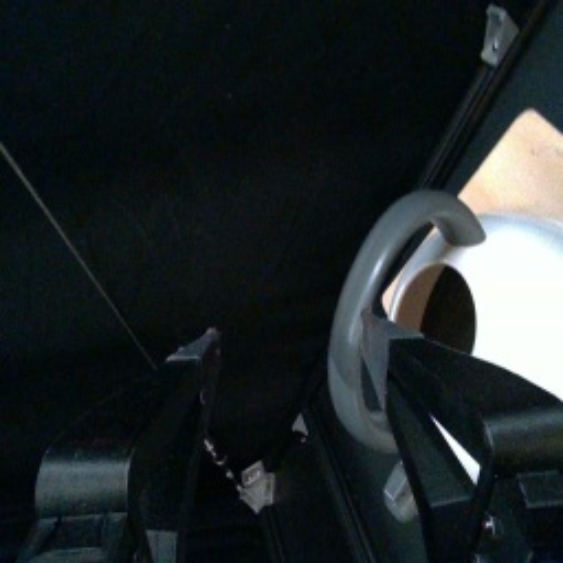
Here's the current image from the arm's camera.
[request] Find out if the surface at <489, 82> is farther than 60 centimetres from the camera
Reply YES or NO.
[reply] NO
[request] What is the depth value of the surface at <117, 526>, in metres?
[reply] 0.068 metres
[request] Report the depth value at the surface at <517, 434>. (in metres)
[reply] 0.072 metres
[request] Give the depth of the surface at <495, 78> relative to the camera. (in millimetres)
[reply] 381 millimetres
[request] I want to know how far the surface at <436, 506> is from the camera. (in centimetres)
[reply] 10.0 centimetres
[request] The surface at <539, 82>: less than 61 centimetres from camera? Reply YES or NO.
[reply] YES
